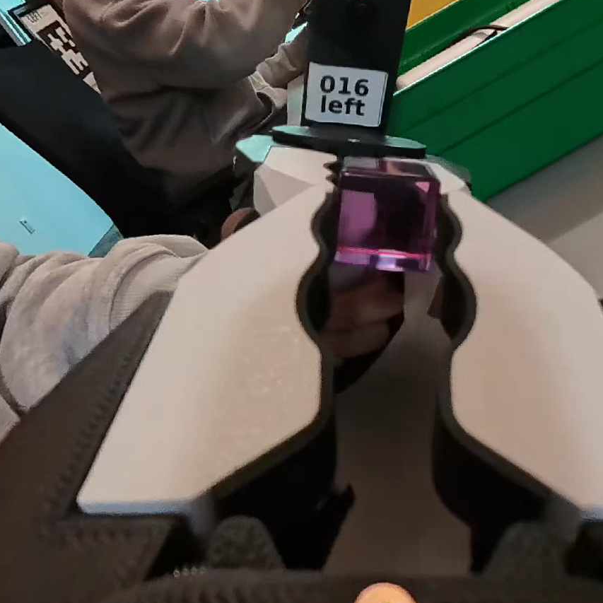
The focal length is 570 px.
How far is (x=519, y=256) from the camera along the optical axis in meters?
0.10

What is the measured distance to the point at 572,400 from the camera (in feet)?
0.24

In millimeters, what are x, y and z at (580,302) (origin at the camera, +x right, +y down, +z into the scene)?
(47, 0, 89)

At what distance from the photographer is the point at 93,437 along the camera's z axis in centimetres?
7.8

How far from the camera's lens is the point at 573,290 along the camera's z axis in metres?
0.09

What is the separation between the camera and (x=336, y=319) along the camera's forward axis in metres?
0.25

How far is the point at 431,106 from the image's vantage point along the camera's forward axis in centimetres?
33.7

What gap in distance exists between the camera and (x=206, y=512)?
70 millimetres

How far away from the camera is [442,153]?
357 millimetres

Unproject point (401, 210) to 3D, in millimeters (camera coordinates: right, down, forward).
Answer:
(26, -23, 133)

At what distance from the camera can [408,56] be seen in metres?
0.51

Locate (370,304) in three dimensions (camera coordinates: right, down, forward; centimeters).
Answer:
(3.3, -0.1, 25.0)
